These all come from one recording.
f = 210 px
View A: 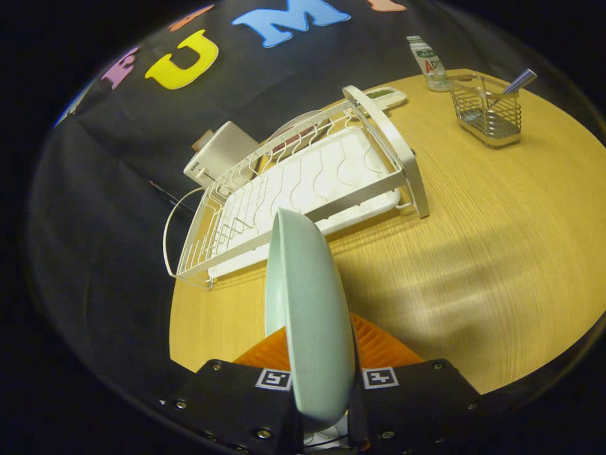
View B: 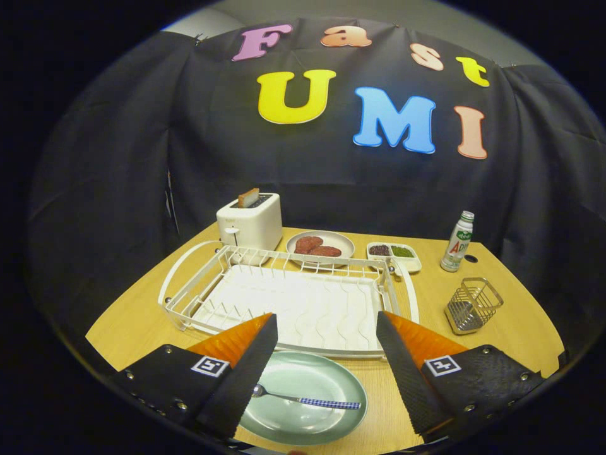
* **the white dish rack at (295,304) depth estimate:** 0.40 m
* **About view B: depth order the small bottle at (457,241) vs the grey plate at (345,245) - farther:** The grey plate
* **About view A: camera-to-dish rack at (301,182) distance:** 0.37 m
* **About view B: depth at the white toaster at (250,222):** 0.49 m
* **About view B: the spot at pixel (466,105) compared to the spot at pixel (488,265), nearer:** The spot at pixel (488,265)
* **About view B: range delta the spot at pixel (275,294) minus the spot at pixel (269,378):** 0.20 m
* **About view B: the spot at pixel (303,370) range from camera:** 0.24 m
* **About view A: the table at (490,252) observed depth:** 0.13 m
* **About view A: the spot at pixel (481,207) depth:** 0.16 m
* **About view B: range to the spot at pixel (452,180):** 0.73 m
